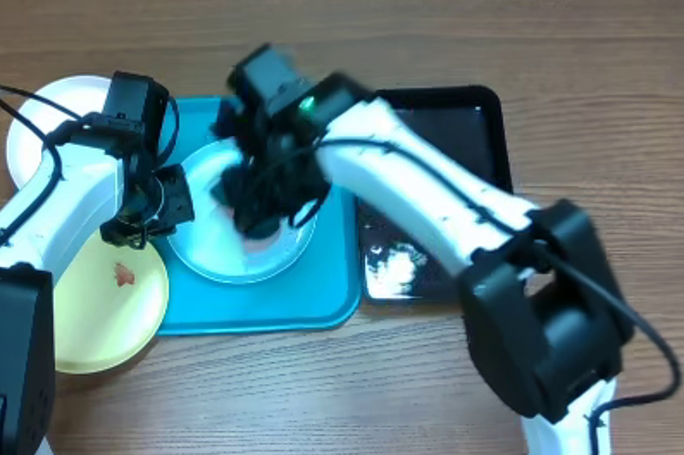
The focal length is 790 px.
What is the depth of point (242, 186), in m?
0.785
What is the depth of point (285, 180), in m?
0.752
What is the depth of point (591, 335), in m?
0.511
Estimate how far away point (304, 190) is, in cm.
75.5
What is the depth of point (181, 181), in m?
0.833
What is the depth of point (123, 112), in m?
0.727
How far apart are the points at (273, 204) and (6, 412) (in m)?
0.380
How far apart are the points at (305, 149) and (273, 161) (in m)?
0.101
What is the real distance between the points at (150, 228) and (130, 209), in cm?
7.6
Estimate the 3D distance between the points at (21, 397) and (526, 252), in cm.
33.0
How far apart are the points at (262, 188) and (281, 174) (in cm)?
3.2
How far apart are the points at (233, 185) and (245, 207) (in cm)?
2.6
